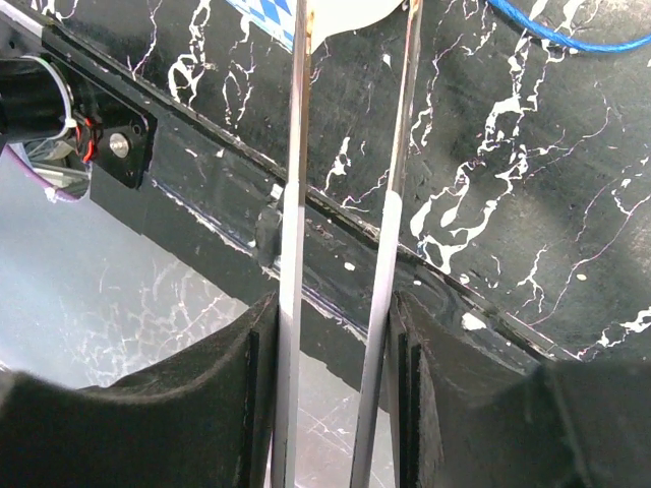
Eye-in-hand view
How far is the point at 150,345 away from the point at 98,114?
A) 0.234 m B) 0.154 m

A)

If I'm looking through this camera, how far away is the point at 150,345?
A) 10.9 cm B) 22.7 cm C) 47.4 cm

C)

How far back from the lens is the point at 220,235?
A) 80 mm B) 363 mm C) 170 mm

B)

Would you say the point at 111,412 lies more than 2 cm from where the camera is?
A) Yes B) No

A)

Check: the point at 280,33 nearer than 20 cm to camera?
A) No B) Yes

A)

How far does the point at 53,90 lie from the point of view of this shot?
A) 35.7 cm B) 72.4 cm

A)

